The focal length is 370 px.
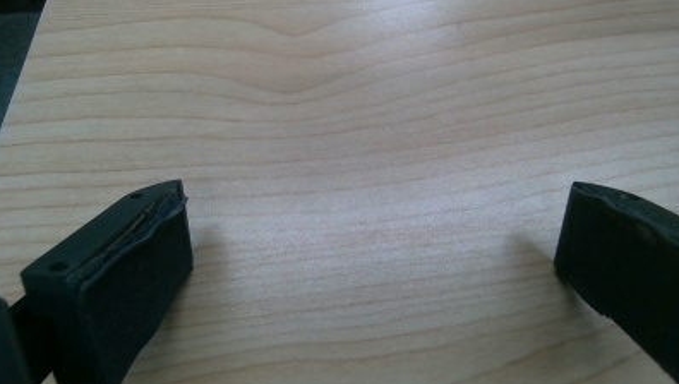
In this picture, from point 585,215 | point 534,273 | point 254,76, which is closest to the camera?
point 585,215

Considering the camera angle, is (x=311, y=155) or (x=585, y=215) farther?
(x=311, y=155)

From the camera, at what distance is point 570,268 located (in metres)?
0.087

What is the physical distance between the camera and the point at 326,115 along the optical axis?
0.376 feet

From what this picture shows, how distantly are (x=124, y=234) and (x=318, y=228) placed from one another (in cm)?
4.8

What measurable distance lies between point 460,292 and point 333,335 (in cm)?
3.3

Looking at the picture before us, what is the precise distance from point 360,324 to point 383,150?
4.9 centimetres

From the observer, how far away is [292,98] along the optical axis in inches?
4.60

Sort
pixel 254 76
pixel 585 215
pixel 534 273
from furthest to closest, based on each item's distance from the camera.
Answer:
pixel 254 76
pixel 534 273
pixel 585 215

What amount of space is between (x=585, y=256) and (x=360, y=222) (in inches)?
2.02

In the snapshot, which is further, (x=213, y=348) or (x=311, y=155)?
(x=311, y=155)

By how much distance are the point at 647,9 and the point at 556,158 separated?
76 millimetres

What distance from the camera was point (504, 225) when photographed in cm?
10.1

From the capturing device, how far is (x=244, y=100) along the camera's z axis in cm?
11.7

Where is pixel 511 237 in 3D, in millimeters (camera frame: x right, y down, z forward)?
(46, 12, 100)

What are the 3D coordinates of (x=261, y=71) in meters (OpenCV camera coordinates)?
(-0.026, -0.040, 0.121)

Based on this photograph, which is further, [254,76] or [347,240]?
[254,76]

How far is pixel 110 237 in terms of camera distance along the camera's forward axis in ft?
0.203

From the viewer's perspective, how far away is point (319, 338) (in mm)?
90

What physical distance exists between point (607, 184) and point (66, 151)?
0.159m

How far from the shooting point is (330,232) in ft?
0.328

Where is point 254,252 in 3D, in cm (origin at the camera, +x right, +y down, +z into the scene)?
(-2.2, 1.6, 9.8)

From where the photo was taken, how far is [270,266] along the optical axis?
9.6 cm
